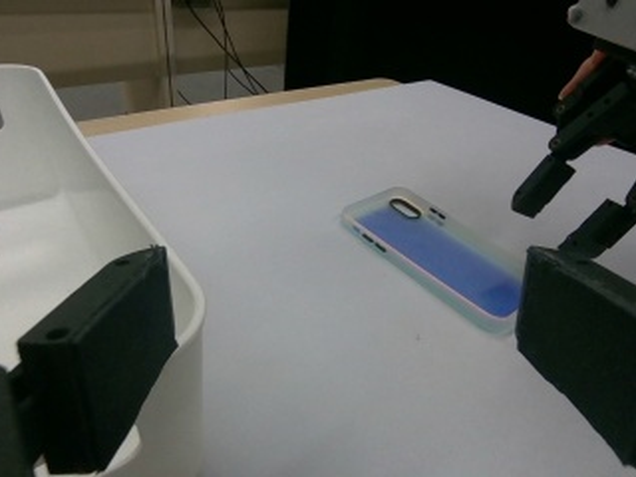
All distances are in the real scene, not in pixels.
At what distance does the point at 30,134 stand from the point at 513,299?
1.090ft

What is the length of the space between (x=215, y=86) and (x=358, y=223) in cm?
156.1

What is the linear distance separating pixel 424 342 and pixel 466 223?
0.473 ft

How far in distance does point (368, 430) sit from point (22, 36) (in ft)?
5.196

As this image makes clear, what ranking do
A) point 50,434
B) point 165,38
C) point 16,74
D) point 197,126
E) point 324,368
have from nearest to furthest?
point 50,434, point 324,368, point 16,74, point 197,126, point 165,38

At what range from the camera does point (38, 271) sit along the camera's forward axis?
0.255 meters

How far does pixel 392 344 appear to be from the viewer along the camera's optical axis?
0.242m

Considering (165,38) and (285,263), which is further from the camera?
(165,38)

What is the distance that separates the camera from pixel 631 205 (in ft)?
0.735

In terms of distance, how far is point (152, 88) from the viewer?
5.242ft

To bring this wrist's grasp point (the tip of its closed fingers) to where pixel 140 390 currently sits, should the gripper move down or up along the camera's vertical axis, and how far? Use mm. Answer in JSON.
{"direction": "down", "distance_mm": 20}

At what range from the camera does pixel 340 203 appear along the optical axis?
0.366 m

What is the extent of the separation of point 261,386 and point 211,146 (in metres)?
0.293

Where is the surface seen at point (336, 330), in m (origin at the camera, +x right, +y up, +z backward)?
(0.011, -0.053, -0.246)

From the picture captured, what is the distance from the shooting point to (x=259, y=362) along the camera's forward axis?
0.734 ft

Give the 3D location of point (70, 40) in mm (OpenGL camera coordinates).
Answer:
(-795, 636, -1362)

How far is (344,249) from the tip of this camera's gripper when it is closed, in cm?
19.8

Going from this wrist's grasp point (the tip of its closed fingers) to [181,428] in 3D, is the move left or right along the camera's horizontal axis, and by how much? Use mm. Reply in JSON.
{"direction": "left", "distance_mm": 44}

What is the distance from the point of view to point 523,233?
350mm

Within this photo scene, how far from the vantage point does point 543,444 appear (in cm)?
20.0

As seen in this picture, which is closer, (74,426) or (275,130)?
(74,426)

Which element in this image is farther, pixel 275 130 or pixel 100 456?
pixel 275 130

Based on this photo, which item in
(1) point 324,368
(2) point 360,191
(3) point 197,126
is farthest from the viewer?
(3) point 197,126

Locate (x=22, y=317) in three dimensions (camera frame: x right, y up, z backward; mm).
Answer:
(-158, -42, -227)

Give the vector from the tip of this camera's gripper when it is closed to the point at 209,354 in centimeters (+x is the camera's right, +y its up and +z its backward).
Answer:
(-6.5, -5.3, -11.1)

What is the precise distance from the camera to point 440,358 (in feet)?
0.778

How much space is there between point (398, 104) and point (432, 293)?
1.283 feet
